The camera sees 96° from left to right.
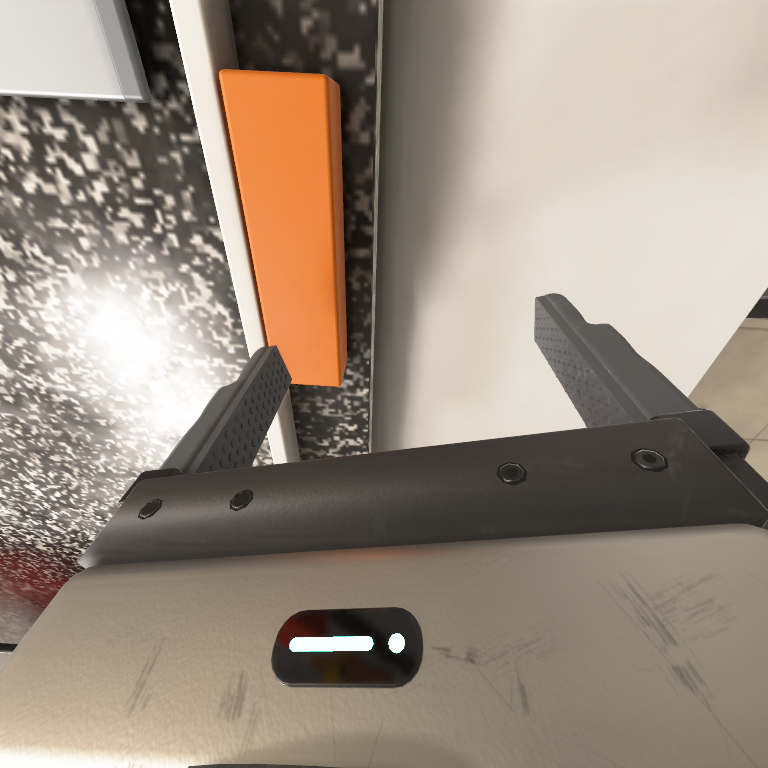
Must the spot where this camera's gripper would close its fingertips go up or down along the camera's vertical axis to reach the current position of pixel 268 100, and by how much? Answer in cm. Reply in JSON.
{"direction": "up", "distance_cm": 8.6}

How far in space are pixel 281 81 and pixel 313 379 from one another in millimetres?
132

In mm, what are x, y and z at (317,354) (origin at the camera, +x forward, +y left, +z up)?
(192, 37, 16)

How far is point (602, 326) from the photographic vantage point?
108 mm

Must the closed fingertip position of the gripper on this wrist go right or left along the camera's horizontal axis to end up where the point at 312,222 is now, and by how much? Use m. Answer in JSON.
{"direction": "left", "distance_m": 0.039}

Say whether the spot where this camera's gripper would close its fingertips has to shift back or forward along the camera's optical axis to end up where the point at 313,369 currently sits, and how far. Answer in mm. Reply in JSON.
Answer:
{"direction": "forward", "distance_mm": 47}

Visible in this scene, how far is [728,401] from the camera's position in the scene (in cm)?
135.2

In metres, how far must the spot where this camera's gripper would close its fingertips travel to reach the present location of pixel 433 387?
0.14

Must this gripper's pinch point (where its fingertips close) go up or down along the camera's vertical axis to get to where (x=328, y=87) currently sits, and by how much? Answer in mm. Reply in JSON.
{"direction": "up", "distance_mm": 89}

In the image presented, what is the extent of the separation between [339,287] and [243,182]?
59mm

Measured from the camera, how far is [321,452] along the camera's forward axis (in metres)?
0.28

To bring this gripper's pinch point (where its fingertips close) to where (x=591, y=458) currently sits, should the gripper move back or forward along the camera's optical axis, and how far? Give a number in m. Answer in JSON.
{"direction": "back", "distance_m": 0.095}

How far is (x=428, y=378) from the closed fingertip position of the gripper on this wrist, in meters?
0.13

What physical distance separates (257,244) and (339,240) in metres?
0.04

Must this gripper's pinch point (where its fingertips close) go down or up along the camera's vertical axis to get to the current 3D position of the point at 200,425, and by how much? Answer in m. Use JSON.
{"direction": "down", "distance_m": 0.032}

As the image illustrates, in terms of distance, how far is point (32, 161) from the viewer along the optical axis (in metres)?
0.17

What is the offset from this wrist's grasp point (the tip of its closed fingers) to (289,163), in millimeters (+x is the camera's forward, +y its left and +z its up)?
(-13, 46, 70)

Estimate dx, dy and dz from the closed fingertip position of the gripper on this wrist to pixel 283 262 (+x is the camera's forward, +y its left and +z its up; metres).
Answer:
(0.011, 0.055, 0.039)

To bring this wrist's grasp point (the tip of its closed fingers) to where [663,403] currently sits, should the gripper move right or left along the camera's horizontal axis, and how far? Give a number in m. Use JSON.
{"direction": "right", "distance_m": 0.056}

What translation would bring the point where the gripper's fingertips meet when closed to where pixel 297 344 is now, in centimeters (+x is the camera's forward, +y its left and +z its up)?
(3.7, 5.5, 0.3)
